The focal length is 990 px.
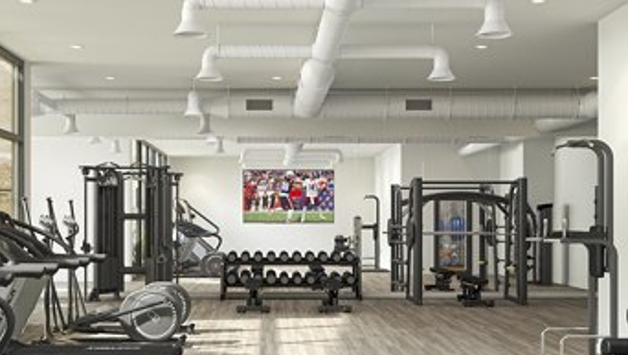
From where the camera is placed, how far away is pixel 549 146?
1574 centimetres

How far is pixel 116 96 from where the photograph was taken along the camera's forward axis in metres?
12.6

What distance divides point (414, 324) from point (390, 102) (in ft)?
10.6

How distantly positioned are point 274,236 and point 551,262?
868cm

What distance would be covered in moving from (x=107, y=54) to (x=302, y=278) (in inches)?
135

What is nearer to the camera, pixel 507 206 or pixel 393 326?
pixel 393 326

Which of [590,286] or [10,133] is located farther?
[10,133]

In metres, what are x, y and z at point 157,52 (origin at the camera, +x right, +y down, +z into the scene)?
(-1.59, -1.26, 9.98)

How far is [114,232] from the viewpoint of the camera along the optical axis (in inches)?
465

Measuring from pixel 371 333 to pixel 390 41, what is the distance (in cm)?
280

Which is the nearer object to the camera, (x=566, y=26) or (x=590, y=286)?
(x=590, y=286)

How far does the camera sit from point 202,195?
22.6 meters

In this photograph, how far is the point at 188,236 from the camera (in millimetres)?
16641

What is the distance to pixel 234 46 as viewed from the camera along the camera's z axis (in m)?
8.29

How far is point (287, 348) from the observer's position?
7.92 meters

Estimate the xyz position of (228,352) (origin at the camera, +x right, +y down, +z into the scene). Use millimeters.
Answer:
(-667, 1363, 7646)

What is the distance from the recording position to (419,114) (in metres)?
12.0

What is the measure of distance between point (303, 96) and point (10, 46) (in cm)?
309

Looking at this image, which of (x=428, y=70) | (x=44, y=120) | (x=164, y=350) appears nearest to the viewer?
(x=164, y=350)

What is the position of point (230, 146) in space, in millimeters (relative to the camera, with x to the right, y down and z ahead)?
(-1685, -627, 19867)

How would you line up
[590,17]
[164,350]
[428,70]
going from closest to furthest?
[164,350] < [590,17] < [428,70]

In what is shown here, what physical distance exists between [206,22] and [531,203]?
851 centimetres

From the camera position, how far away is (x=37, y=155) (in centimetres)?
1542
